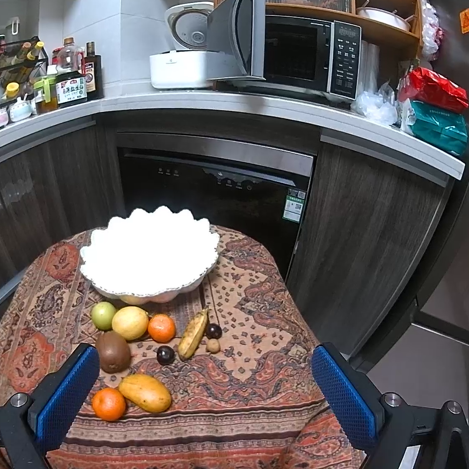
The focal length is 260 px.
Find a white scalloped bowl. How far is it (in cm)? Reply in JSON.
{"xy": [135, 270], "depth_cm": 53.2}
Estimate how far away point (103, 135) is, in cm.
70.8
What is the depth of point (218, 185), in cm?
65.7
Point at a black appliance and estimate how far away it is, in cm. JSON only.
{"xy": [211, 176], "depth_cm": 64.9}
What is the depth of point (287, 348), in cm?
39.6
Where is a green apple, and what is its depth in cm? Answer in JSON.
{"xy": [102, 314], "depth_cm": 40.7}
